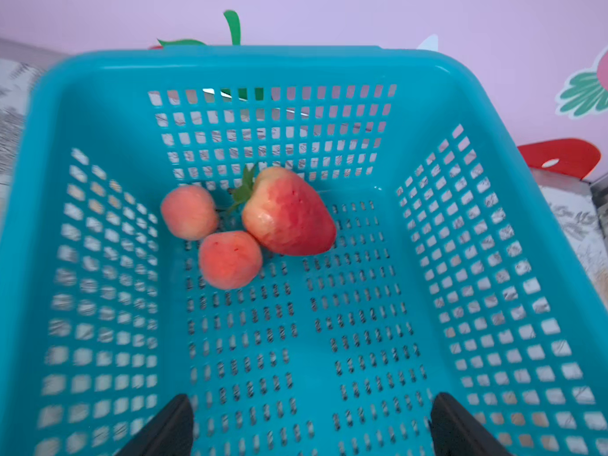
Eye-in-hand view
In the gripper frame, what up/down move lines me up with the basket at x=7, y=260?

3.0 cm up.

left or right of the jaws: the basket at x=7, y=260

Left.

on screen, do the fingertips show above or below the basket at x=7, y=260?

Below.

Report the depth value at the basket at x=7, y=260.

11.6 cm.

